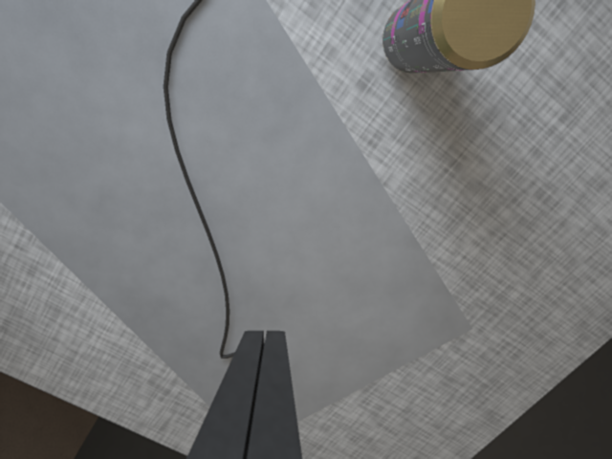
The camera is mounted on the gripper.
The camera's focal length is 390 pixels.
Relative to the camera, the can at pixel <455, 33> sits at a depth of 19.9 centimetres.
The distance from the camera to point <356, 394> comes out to 45.6 centimetres.
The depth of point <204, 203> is 36.8 centimetres.
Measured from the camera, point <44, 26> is 31.2 centimetres away.
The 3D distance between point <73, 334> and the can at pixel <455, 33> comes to 44.9 centimetres.
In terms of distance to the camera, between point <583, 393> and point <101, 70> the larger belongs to point <583, 393>.
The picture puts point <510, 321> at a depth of 42.3 centimetres.
